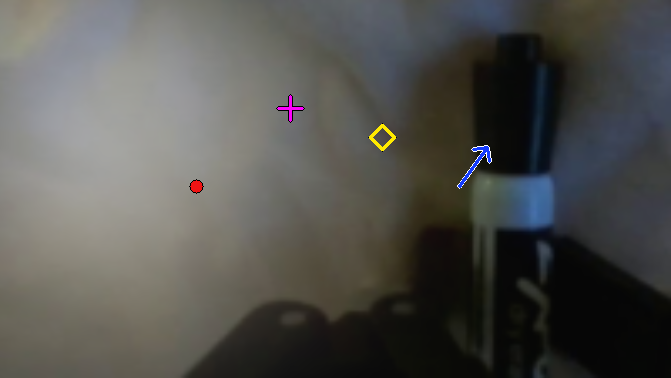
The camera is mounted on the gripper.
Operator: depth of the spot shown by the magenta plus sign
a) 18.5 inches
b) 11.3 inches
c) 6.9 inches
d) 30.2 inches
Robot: c)
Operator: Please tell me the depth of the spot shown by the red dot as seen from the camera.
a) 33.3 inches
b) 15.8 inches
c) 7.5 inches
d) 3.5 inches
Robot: c)
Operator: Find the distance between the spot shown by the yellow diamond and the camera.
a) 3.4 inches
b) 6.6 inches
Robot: b)
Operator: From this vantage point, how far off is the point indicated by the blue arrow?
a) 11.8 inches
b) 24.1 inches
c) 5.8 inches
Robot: c)
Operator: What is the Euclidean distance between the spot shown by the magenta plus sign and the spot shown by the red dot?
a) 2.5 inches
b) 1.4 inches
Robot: b)
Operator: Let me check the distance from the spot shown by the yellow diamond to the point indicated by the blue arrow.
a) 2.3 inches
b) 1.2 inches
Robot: b)
